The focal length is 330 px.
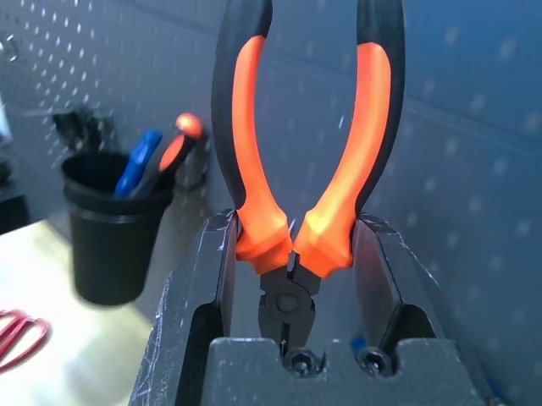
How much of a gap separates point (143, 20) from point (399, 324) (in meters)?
0.317

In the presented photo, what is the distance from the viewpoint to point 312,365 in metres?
0.071

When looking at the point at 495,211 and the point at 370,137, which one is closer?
the point at 370,137

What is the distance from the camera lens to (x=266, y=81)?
239 millimetres

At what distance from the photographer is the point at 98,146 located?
0.368 m

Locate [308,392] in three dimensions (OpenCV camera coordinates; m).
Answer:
(0.008, 0.035, 0.062)

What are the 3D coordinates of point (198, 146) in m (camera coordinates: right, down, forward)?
(-0.062, -0.053, 0.307)

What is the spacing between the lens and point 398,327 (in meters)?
0.096

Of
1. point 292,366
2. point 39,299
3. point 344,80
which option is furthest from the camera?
point 39,299

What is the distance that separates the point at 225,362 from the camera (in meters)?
0.067

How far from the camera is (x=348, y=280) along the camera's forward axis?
25.1 cm

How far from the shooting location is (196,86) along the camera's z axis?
28.3 cm

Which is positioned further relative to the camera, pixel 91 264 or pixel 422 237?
pixel 91 264

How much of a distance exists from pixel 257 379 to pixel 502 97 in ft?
0.560

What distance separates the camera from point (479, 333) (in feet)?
0.665

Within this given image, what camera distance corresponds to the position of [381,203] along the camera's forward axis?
0.214 m

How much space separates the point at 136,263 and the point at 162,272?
16.0 centimetres

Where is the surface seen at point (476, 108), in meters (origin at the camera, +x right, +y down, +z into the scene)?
(0.105, -0.048, 0.167)

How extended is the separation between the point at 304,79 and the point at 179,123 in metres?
0.114

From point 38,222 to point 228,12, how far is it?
0.749 metres

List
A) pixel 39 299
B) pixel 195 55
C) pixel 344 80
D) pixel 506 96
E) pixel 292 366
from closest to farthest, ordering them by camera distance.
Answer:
pixel 292 366 → pixel 506 96 → pixel 344 80 → pixel 195 55 → pixel 39 299

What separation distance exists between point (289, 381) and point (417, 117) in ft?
0.545

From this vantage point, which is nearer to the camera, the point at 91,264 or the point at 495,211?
the point at 495,211
